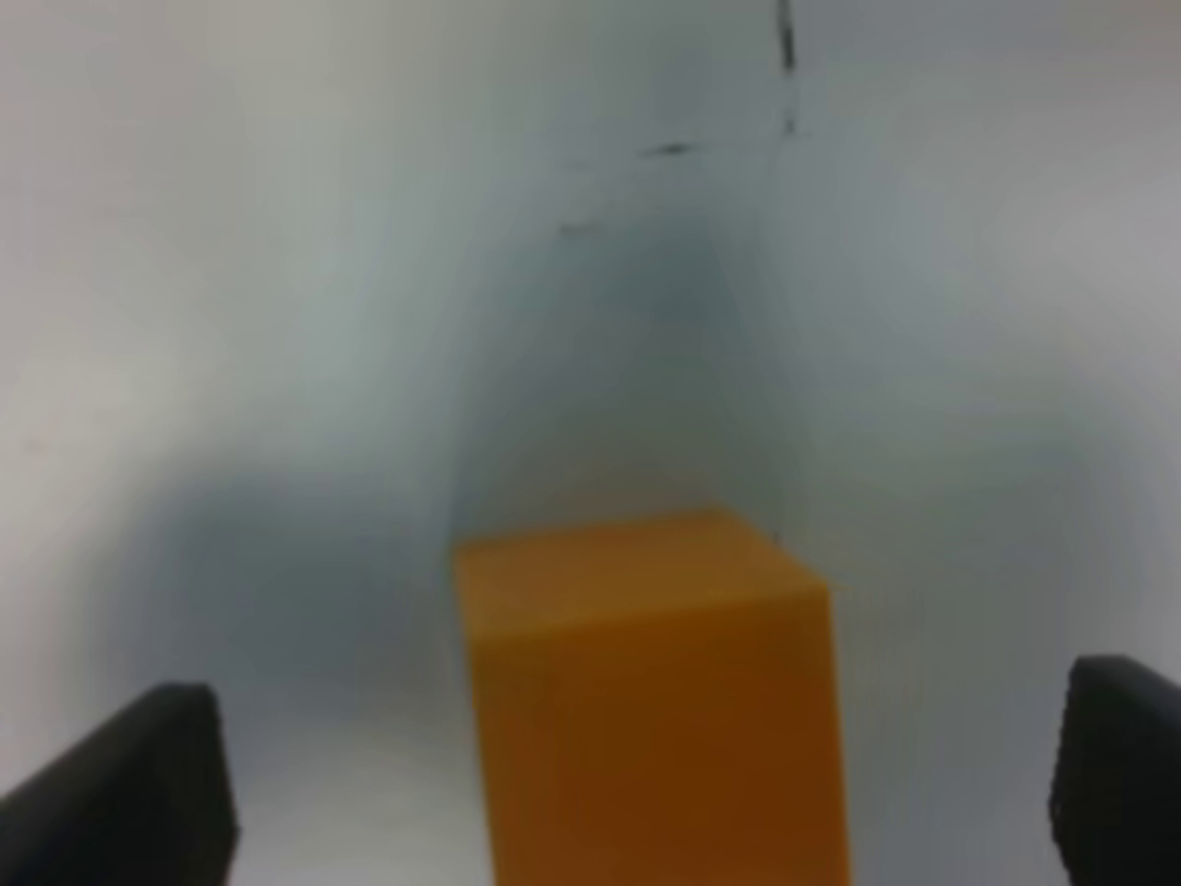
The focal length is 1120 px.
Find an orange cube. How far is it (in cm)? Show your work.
Position in the image: (654, 682)
Edge pixels: (478, 726), (835, 692)
Size in the image = √((835 − 478)² + (726 − 692)²) = 359 px
Actual size ≈ 3.7 cm
Depth = focal length × actual size ÷ size in the image = 1120 × 3.7 ÷ 359 = 11.5 cm
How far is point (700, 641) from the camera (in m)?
0.115
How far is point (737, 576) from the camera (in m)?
0.124
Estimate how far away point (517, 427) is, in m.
0.146
